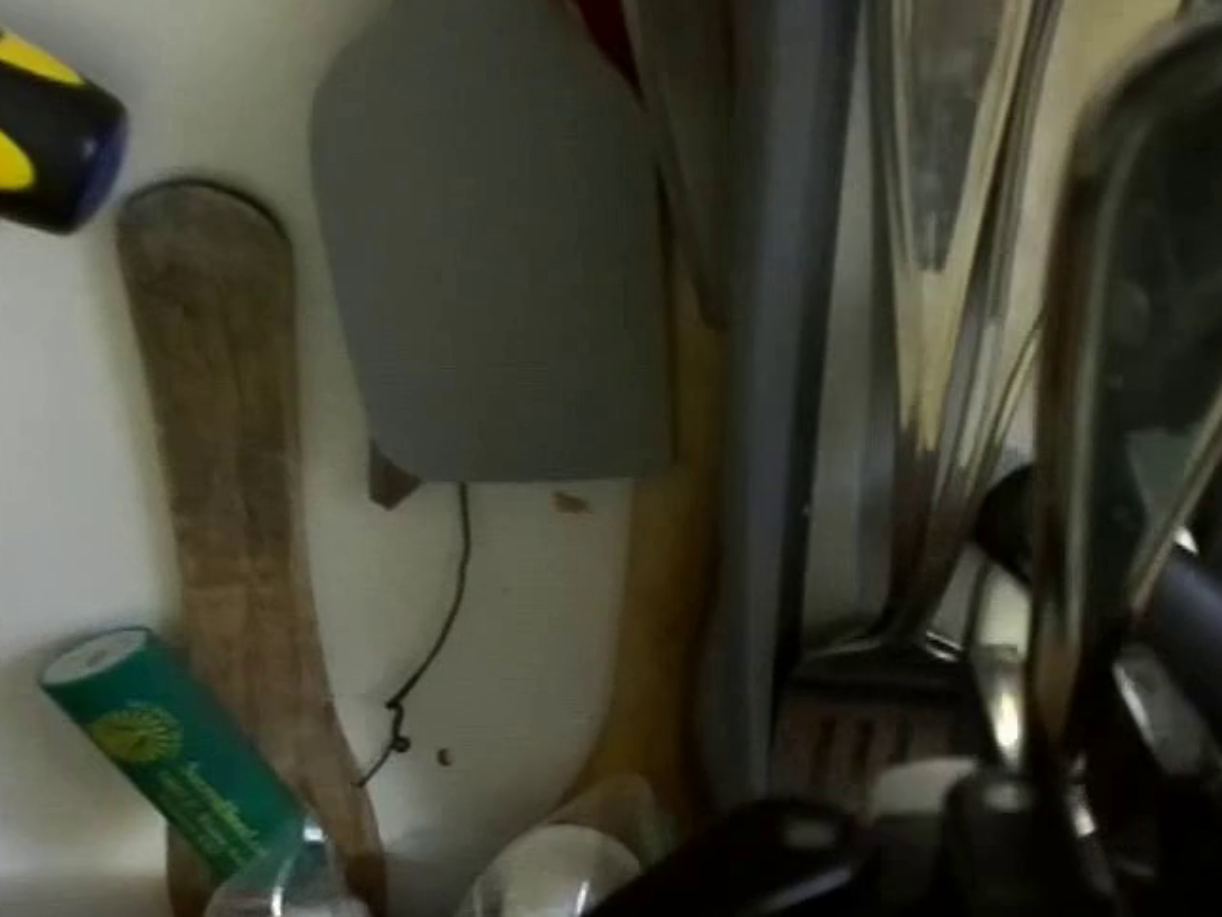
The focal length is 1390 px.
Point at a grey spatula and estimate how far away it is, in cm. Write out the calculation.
Location: (482, 154)
Edges: (319, 203), (654, 183)
Size in the image = √((654 - 319)² + (203 - 183)²) = 336 px
Physical size ≈ 5.3 cm
Depth = focal length · physical size / size in the image = 1390 · 5.3 / 336 = 21.9 cm
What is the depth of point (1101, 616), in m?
0.15
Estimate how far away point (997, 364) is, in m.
0.25
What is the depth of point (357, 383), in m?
0.24
